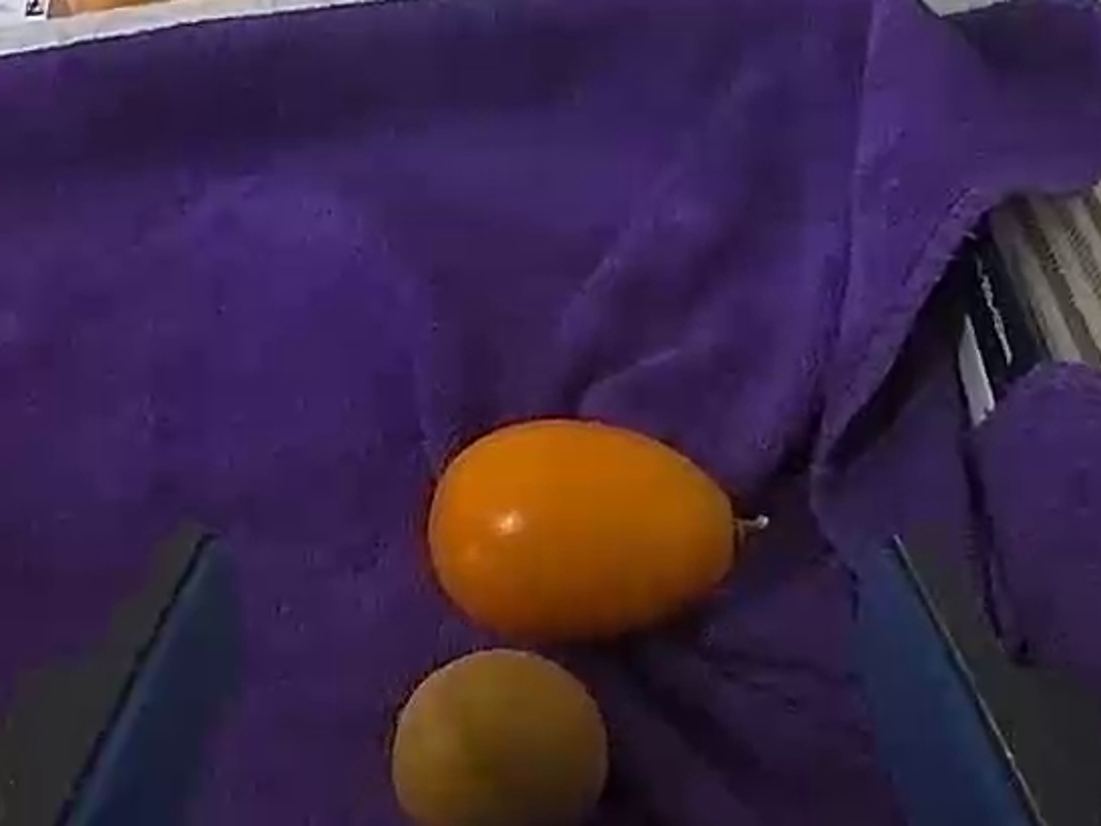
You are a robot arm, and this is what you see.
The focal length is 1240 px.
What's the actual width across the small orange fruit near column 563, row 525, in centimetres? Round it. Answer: 3 cm or so.
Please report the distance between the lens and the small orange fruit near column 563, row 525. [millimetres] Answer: Around 162 mm.
